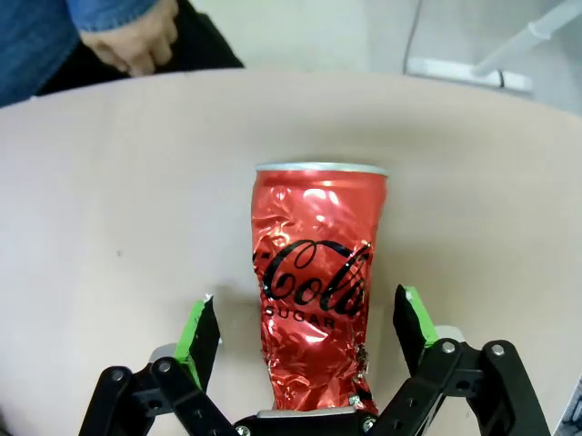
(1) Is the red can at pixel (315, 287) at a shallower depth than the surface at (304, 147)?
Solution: yes
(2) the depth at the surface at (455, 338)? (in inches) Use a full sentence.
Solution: The depth of the surface at (455, 338) is 4.1in.
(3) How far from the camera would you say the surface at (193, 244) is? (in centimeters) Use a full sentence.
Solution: The z-distance from the camera to the surface at (193, 244) is 17.1cm.
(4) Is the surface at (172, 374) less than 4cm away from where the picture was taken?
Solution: no
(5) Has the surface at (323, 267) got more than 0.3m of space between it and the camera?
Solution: no
